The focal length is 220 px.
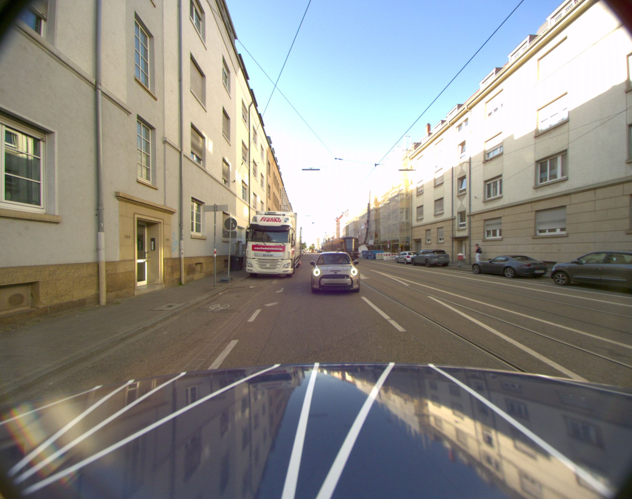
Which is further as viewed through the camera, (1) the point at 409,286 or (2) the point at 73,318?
(1) the point at 409,286

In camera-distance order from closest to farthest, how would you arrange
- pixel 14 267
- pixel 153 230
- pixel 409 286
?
pixel 14 267, pixel 153 230, pixel 409 286

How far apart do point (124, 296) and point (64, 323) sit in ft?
5.50

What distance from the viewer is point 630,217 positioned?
10202mm

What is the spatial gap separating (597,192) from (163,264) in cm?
2039

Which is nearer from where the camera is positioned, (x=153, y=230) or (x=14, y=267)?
(x=14, y=267)

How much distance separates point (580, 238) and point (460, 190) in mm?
11019

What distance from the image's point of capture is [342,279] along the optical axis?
7.23m

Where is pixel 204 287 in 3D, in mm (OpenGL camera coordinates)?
(-4734, -1480, -9340)

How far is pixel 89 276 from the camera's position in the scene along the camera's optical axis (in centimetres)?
532

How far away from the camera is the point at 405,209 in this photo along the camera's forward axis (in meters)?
30.9

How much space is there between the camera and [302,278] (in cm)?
1294

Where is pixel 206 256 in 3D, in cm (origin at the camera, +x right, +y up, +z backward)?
(-578, -23, -1155)

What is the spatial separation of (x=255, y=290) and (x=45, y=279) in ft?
18.4

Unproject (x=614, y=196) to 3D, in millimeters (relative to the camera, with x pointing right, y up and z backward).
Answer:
(14247, 2650, -10655)

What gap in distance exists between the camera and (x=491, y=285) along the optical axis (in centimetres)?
990

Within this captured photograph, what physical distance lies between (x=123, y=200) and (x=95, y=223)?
3.57 ft

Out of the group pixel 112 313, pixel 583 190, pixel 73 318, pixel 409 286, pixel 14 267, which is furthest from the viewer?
pixel 583 190

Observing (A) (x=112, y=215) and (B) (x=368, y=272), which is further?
(B) (x=368, y=272)

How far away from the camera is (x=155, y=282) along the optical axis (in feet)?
25.6

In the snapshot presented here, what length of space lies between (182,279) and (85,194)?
4.57 meters

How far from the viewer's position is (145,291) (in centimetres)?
743

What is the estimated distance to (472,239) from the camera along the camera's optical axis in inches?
784
